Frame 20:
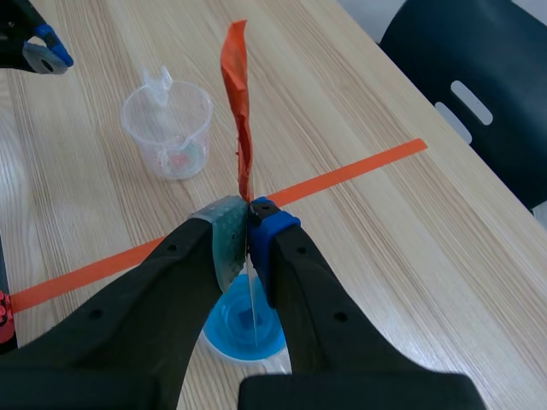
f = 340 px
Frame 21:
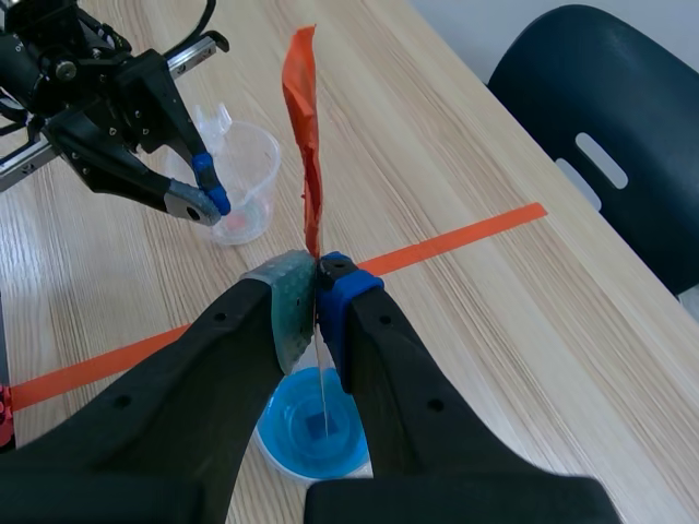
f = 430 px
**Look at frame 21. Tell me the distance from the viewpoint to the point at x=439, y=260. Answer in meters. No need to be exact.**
The camera is 0.45 metres from the point at x=439, y=260.

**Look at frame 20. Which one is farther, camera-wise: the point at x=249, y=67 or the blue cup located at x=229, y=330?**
The point at x=249, y=67 is deeper.

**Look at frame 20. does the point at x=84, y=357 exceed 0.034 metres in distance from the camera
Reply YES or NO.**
YES

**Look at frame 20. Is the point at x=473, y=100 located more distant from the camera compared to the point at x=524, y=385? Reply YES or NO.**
YES

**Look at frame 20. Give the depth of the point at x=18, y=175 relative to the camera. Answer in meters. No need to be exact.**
The camera is 0.40 metres from the point at x=18, y=175.

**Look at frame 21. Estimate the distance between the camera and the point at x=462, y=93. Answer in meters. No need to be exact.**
About 0.59 metres.

